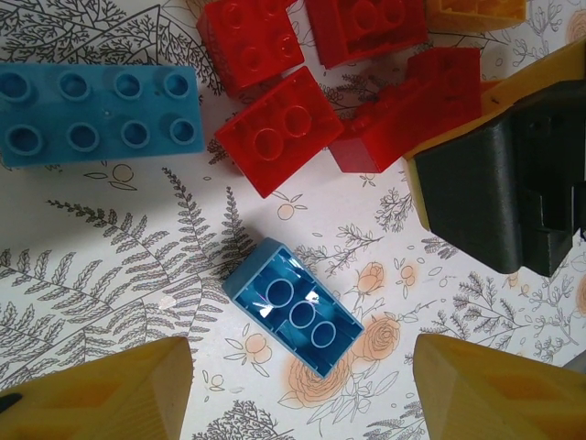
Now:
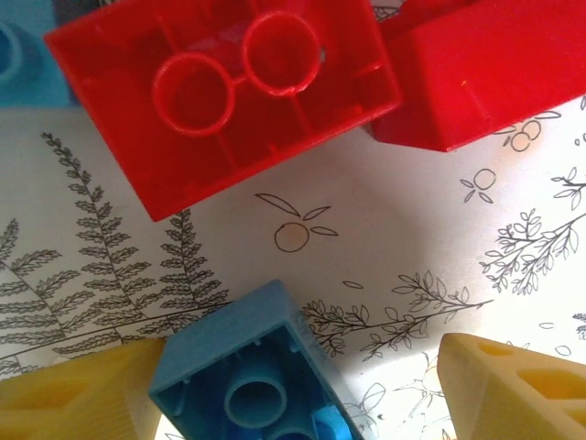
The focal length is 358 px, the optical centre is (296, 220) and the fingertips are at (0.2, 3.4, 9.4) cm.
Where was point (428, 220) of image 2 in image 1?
[348, 197]
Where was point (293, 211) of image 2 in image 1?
[285, 198]
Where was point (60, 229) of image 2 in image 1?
[169, 218]
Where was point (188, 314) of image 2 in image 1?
[236, 261]
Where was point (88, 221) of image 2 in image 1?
[184, 212]
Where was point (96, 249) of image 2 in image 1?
[188, 228]
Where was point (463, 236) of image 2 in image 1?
[365, 204]
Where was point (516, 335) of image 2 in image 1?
[397, 254]
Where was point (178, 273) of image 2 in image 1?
[230, 237]
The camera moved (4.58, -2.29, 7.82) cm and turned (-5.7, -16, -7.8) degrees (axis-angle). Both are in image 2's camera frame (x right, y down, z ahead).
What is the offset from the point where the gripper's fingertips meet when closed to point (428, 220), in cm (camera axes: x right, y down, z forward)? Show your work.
Same point in image 1: (348, 197)
Lens distortion: small
Corrected for the turn = (348, 197) rotated by (5.7, 16, 7.8) degrees = (464, 172)
Shift in y = 172 - 220 = -48 px
Pixels from centre = 172 - 220 = -48 px
Depth = (focal length * move down - pixels from centre * move ahead) / shift = (358 * (-2.29) - (-48) * 7.82) / (-48) = (-819.82 - (-375.36)) / (-48) = -444.46 / (-48) = 9.3 cm
Right of the camera = (x - centre x) * depth / focal length = (428 - 296) * 9.3 / 358 = 3.4 cm
Down from the camera = (y - centre y) * depth / focal length = (220 - 220) * 9.3 / 358 = 0.0 cm
Offset = (right, down, depth) - fingertips = (3.4, 0.0, 9.3) - (0.2, 3.4, 9.4) = (3.2, -3.4, -0.1) cm
Between the fingers? no
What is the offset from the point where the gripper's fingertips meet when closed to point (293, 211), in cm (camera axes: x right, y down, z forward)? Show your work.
Same point in image 1: (285, 198)
Lens distortion: small
Corrected for the turn = (285, 198) rotated by (5.7, 16, 7.8) degrees = (393, 166)
Shift in x = 393 - 293 = 100 px
Pixels from centre = 393 - 296 = 97 px
Depth = (focal length * move right - pixels from centre * move ahead) / shift = (358 * 4.58 - 97 * 7.82) / 100 = (1639.64 - 758.54) / 100 = 881.1 / 100 = 8.8 cm
Right of the camera = (x - centre x) * depth / focal length = (293 - 296) * 8.8 / 358 = -0.1 cm
Down from the camera = (y - centre y) * depth / focal length = (211 - 220) * 8.8 / 358 = -0.2 cm
Offset = (right, down, depth) - fingertips = (-0.1, -0.2, 8.8) - (0.2, 3.4, 9.4) = (-0.3, -3.6, -0.6) cm
Between the fingers? no
